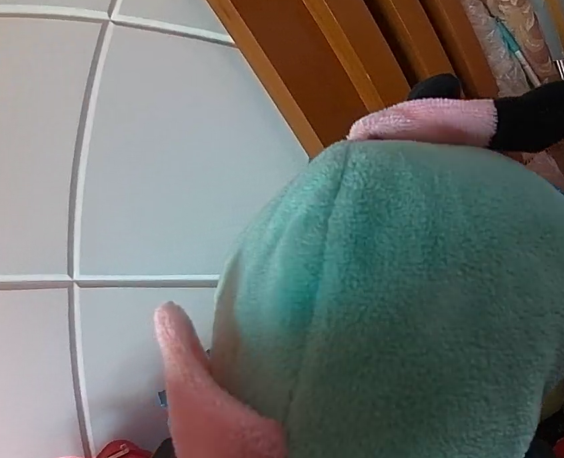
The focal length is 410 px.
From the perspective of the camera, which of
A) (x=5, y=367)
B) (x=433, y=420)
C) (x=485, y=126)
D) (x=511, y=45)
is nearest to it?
(x=433, y=420)

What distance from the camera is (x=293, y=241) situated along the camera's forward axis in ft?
0.284

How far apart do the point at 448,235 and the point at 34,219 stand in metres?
0.632

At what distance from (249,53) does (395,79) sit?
253 mm

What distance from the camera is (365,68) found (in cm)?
63.8

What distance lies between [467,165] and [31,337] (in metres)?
0.665

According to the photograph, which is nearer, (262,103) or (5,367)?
(5,367)

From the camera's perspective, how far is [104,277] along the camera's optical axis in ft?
2.005

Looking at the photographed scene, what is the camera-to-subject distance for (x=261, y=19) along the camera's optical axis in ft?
1.920

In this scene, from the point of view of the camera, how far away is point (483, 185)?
8.3 cm

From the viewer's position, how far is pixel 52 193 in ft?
1.851

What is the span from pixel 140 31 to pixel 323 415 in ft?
2.286

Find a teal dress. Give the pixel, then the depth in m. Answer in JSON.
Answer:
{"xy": [393, 348], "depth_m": 0.071}

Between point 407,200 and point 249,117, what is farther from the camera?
point 249,117

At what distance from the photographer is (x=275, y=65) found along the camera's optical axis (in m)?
0.604

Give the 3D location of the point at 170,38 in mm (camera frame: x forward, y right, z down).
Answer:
(631, -198, -326)

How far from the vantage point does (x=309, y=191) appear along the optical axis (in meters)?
0.091

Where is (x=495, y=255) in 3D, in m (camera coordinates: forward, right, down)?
(0.074, 0.042, 0.004)
